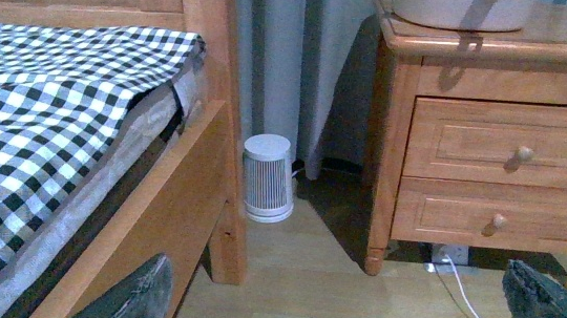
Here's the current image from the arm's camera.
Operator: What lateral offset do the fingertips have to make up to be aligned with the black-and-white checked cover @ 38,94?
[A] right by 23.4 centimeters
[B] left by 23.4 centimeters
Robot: [B]
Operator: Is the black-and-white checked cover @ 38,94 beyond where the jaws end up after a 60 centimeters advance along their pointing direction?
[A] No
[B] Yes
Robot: [A]
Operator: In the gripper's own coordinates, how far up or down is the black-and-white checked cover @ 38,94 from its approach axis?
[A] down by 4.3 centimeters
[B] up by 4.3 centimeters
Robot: [A]
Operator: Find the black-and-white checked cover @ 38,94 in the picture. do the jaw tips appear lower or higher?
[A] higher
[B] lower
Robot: [B]
